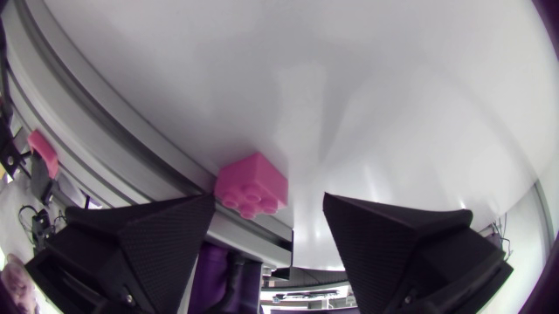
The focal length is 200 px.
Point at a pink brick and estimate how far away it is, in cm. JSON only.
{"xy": [251, 185], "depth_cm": 9.8}
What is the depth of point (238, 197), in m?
0.105
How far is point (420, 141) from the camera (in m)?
0.094
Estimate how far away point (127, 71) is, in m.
0.076
